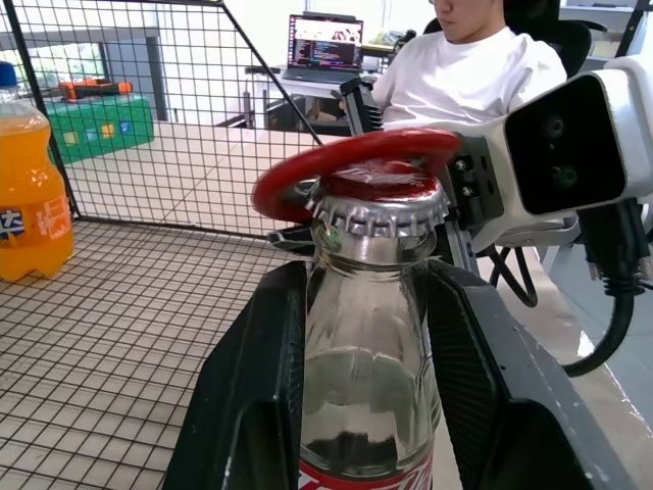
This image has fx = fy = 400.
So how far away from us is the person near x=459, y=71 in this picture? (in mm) It's 979 millimeters away.
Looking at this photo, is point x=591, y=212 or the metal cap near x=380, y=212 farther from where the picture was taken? Point x=591, y=212 is deeper.
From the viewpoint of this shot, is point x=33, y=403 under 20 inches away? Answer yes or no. Yes.
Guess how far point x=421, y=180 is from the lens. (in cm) It's about 8.0 centimeters away.
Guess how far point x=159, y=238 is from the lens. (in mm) Maybe 407 millimeters.
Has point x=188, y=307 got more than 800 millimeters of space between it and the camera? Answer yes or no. No.
